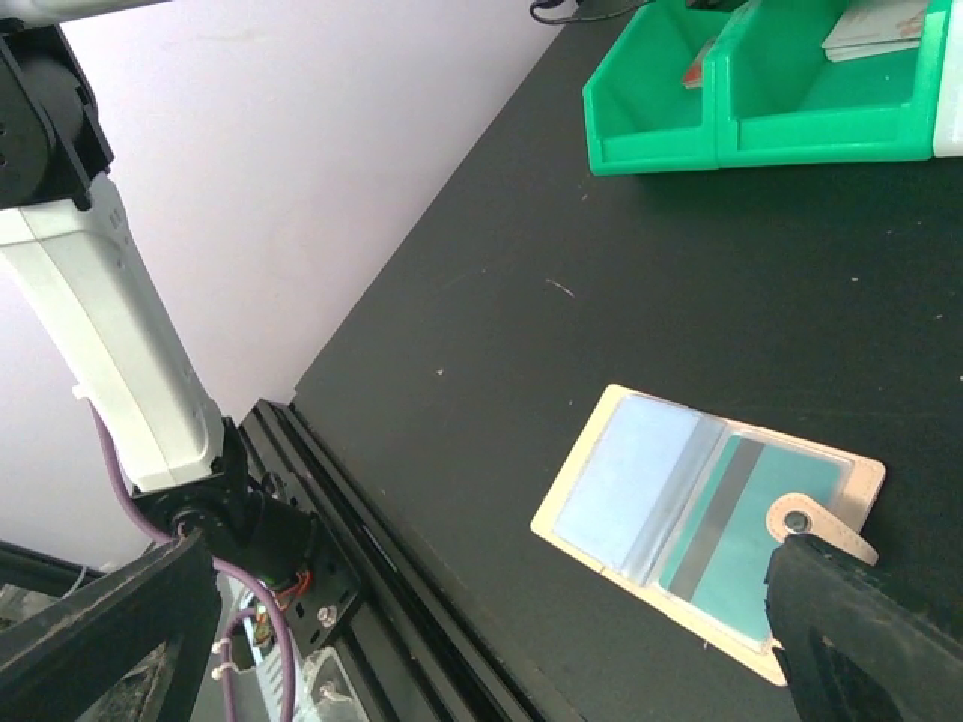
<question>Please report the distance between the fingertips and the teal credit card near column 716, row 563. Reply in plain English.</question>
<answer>Straight-line range from the fingertips to the teal credit card near column 716, row 563: 0.217 meters.</answer>
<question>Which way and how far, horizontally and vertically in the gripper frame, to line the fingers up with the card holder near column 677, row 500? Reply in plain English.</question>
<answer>The in-plane displacement from the gripper axis to the card holder near column 677, row 500 amounts to 0.098 meters right and 0.124 meters down.</answer>
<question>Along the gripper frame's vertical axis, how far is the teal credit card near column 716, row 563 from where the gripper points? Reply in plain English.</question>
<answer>For the arm to point straight at the teal credit card near column 716, row 563, its up/down shift in the gripper's frame is 0.132 meters down.</answer>
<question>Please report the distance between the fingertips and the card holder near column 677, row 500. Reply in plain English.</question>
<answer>Straight-line range from the fingertips to the card holder near column 677, row 500: 0.233 meters.</answer>
